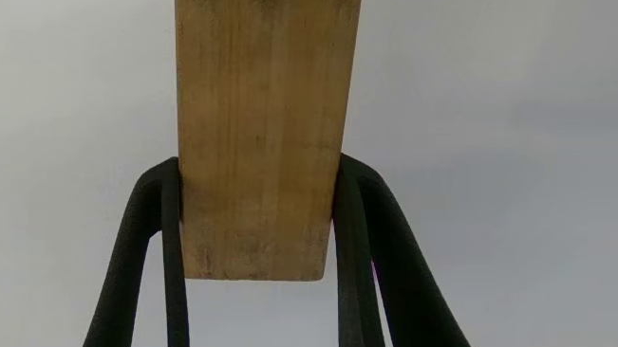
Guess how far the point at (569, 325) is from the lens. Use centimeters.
30.4cm
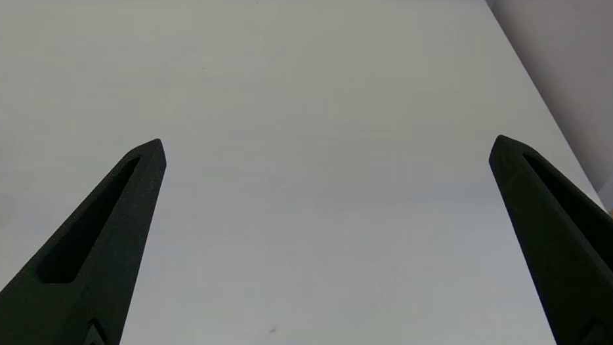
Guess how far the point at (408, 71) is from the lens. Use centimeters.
56.1cm
